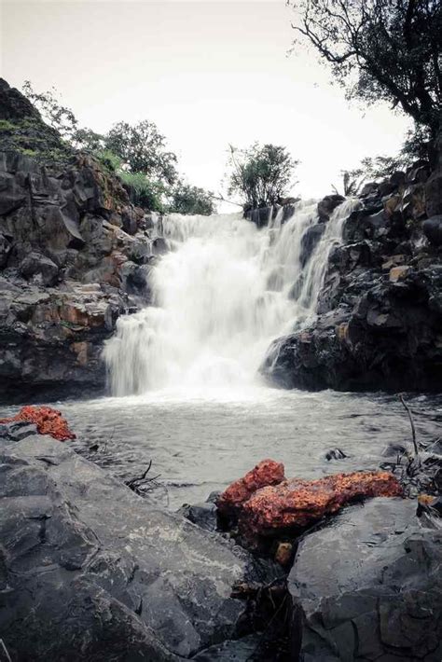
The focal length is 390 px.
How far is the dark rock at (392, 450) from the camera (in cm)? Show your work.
Edge pixels: (382, 451), (406, 451)
Physical size ≈ 35.7 cm
Size in pixels = 406 − 382 = 24 px
Depth = focal length × physical size / size in pixels = 390 × 35.7 / 24 = 580.1 cm
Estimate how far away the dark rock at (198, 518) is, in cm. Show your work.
Edge pixels: (178, 510), (217, 524)
Physical size ≈ 38.1 cm
Size in pixels = √((217 − 178)² + (524 − 510)²) = 41 px
Depth = focal length × physical size / size in pixels = 390 × 38.1 / 41 = 362.4 cm
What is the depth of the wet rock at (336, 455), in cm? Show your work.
Edge pixels: (324, 458), (346, 455)
Physical size ≈ 33.4 cm
Size in pixels = √((346 − 324)² + (458 − 455)²) = 22 px
Depth = focal length × physical size / size in pixels = 390 × 33.4 / 22 = 592.1 cm
